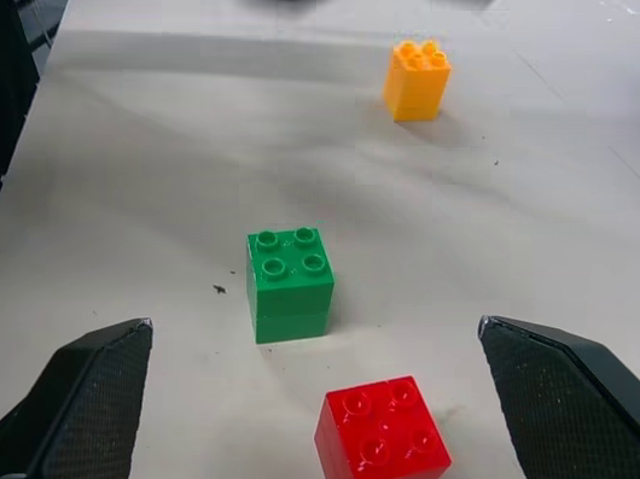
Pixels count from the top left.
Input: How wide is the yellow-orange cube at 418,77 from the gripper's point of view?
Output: About 1.5 in
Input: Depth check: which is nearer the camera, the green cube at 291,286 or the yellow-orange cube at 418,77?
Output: The green cube
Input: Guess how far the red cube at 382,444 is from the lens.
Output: About 5.4 in
